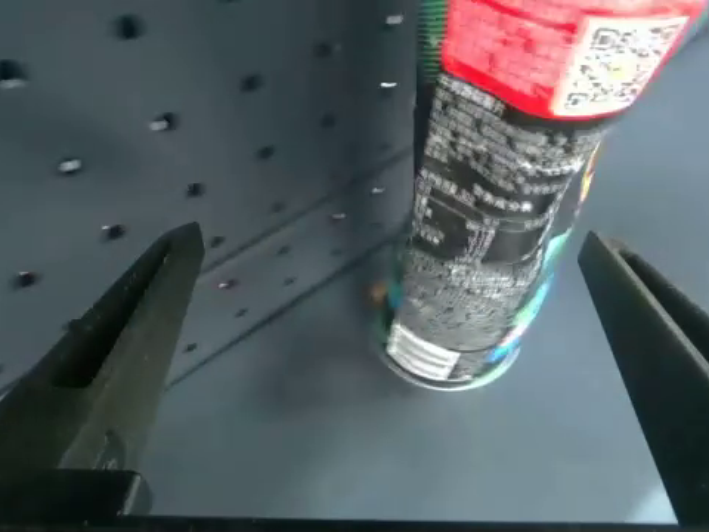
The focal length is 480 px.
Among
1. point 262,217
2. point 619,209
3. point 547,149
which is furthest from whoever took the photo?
point 619,209

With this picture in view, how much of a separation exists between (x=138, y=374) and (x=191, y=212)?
0.223 ft

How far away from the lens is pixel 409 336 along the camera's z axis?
172 millimetres

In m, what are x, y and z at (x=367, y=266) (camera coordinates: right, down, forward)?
(0.006, 0.000, 0.232)

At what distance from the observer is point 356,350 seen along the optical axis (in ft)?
0.689

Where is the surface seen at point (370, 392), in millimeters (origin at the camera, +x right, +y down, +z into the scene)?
(6, 52, 201)

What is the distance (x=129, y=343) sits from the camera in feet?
0.267

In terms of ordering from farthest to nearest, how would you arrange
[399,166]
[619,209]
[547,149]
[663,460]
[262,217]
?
[619,209]
[399,166]
[262,217]
[547,149]
[663,460]

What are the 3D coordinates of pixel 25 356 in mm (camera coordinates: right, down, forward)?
(-95, 26, 140)

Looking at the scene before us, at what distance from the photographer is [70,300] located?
13.6cm

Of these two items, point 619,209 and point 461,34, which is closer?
point 461,34

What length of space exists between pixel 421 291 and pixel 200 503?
4.41 inches

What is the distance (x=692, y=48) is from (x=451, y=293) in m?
0.365

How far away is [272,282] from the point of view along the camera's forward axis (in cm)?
19.6

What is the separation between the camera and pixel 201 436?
0.189 metres

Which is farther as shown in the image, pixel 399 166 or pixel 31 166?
pixel 399 166

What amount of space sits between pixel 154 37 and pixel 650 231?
26.5cm

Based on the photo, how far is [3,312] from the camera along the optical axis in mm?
124

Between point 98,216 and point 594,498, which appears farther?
point 594,498

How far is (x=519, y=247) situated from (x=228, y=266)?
3.79 inches

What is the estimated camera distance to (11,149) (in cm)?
9.9

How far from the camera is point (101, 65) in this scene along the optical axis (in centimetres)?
9.9
